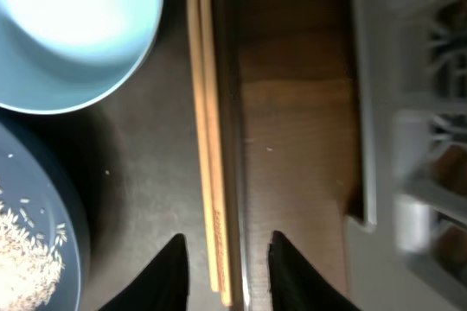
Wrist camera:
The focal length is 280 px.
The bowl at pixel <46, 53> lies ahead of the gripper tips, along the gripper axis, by 106 mm.
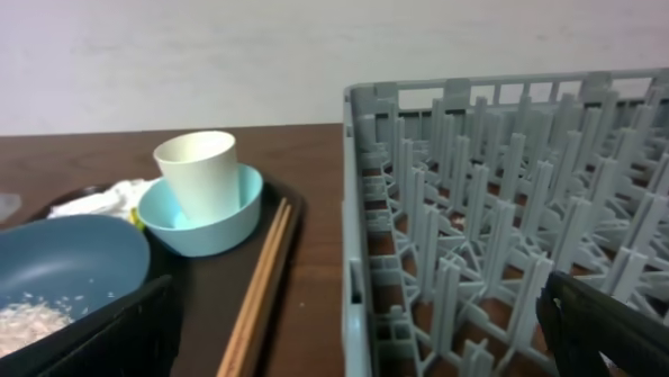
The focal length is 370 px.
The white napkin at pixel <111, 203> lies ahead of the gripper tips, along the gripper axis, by 260 mm.
